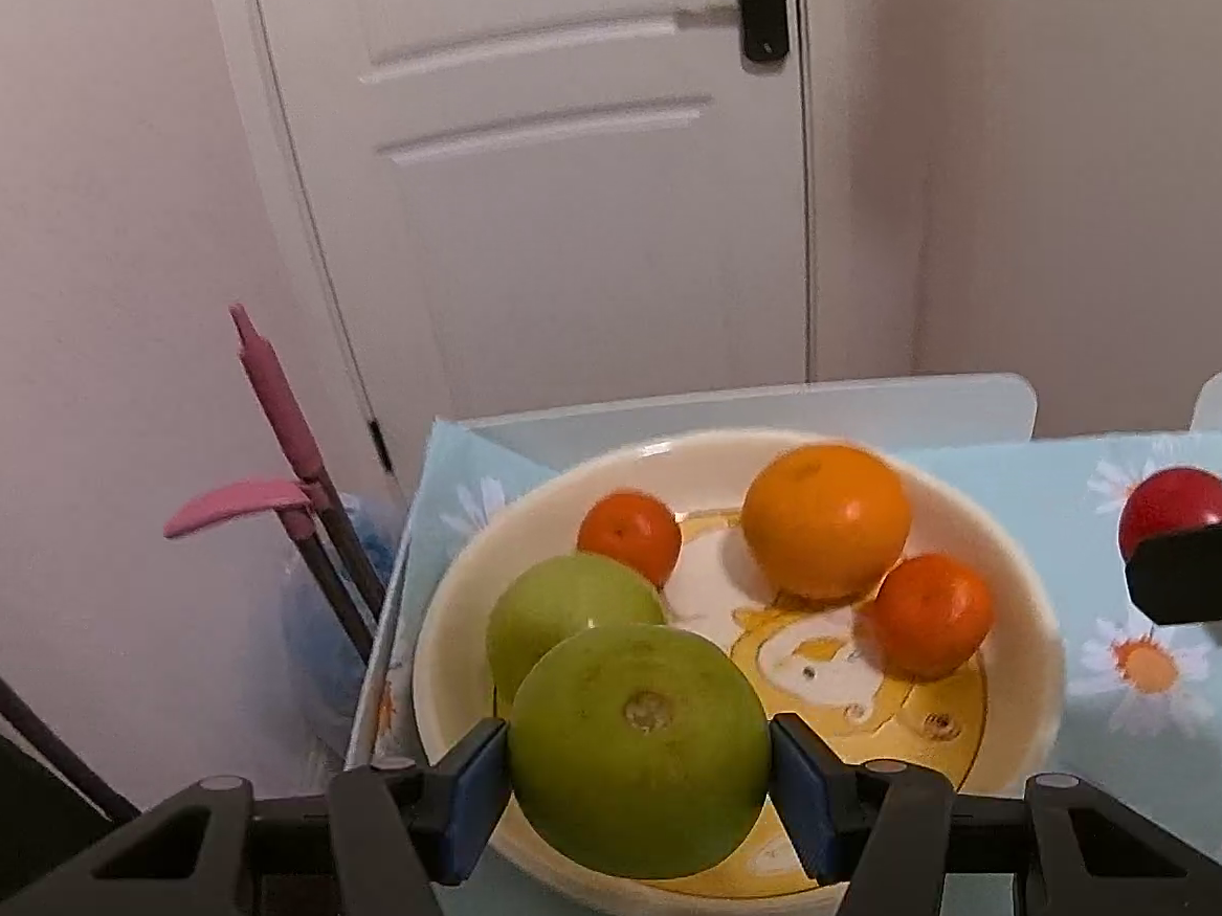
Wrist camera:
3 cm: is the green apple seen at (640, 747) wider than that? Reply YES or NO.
YES
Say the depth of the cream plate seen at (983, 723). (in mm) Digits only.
220
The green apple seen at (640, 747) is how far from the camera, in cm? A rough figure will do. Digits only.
13
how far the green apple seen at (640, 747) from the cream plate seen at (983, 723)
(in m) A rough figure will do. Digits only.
0.14
